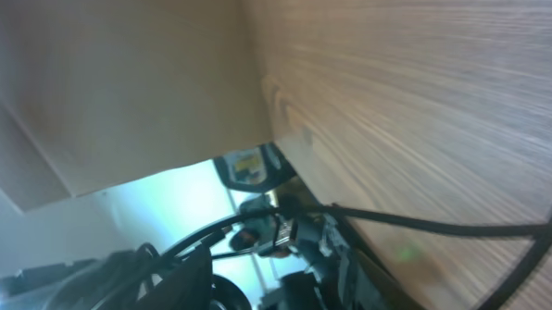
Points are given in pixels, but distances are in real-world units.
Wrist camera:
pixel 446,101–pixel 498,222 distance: 0.089 m
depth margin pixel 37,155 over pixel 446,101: 0.555 m
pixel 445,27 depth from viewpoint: 0.187 m
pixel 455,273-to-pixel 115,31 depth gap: 0.405 m
